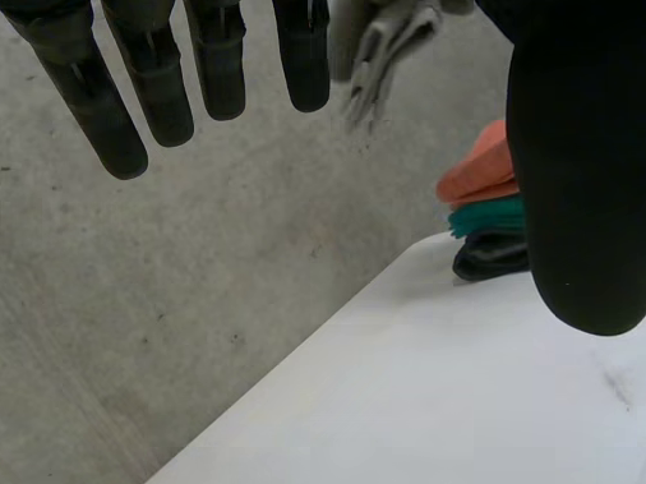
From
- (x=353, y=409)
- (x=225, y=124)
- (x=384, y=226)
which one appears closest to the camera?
(x=353, y=409)

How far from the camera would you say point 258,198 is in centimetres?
80.9

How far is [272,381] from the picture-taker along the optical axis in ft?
2.370

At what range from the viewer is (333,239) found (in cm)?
88.9

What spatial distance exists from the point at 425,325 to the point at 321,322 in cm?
25.4

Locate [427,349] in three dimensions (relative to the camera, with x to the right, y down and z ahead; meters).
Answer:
(0.119, 0.123, 0.569)

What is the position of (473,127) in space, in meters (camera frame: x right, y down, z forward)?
(0.349, -0.267, 1.189)

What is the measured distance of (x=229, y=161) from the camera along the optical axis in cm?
78.8

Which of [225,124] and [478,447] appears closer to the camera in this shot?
[478,447]

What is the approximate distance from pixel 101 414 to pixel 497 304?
50.5 centimetres

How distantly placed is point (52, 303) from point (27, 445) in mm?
168

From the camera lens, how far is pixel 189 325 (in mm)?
706

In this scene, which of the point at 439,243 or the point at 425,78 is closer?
the point at 439,243

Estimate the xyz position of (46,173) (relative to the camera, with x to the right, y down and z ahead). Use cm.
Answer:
(-35.0, -8.7, 62.8)

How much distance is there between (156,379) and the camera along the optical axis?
665 mm

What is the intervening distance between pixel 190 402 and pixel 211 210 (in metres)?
0.283

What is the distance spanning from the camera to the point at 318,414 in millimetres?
560

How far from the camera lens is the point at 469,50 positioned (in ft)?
4.027

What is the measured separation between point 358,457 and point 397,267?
1.615 feet

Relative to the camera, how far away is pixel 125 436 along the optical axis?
630 mm

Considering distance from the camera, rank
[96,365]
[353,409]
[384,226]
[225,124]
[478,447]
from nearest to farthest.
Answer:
1. [478,447]
2. [353,409]
3. [96,365]
4. [225,124]
5. [384,226]

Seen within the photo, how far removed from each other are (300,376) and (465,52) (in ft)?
2.963

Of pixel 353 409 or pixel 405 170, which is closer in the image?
pixel 353 409
